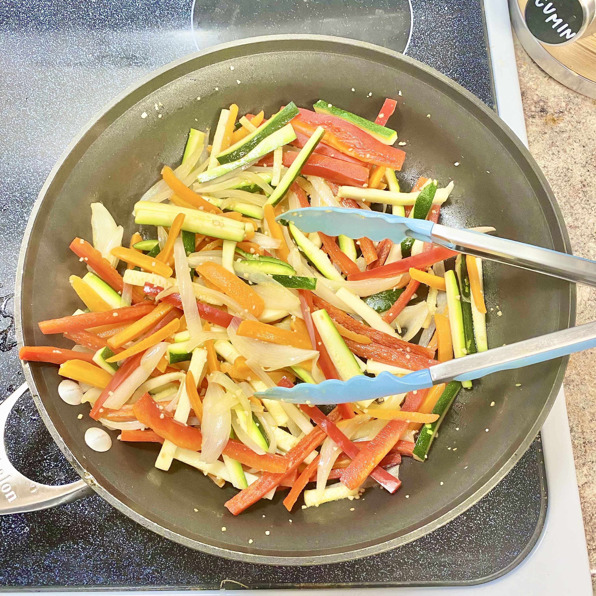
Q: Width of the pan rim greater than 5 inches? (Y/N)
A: Y
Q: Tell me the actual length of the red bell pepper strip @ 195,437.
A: 3.6 inches
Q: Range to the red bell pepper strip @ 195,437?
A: 13.4 inches
